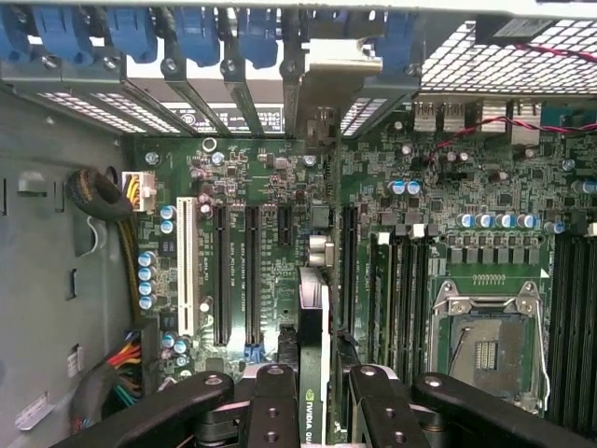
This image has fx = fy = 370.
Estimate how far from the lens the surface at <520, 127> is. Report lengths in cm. It's 20.7 cm away.
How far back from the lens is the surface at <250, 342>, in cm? Its depth is about 24.0 cm.
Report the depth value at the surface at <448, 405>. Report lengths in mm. 92 mm from the camera.
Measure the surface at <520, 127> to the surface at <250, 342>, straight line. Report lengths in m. It's about 0.208 m.
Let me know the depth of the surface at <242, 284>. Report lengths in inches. Roughly 9.4 in from the viewpoint.
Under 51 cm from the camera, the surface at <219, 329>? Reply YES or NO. YES.
